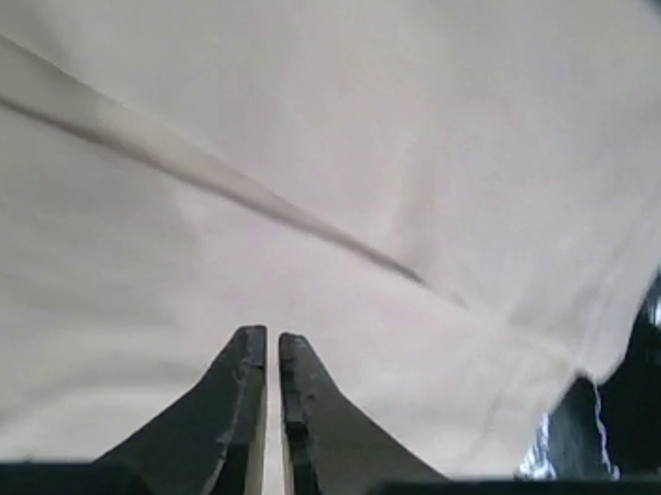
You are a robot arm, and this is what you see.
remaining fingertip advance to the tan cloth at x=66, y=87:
6 cm
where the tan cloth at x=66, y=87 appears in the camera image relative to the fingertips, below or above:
above
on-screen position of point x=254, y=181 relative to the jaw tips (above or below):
above
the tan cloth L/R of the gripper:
left
